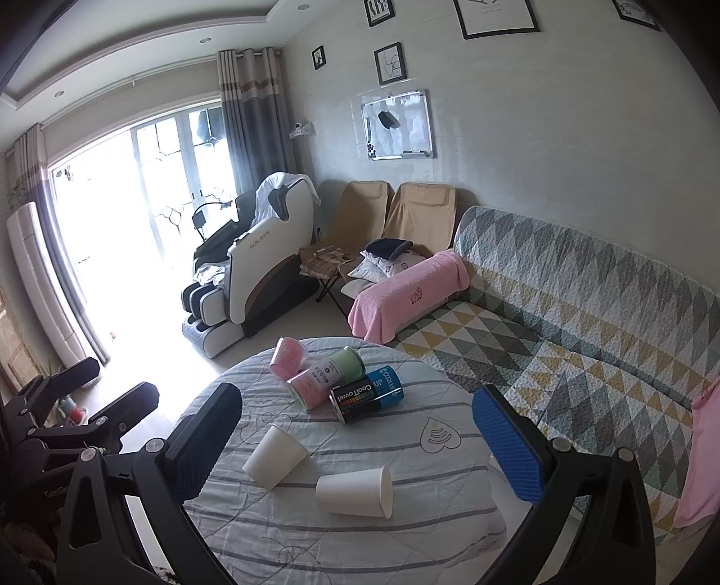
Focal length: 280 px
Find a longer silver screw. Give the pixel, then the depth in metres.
I don't see a longer silver screw.
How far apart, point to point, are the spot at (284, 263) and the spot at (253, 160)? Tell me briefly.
roughly 1.2 metres
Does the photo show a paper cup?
Yep
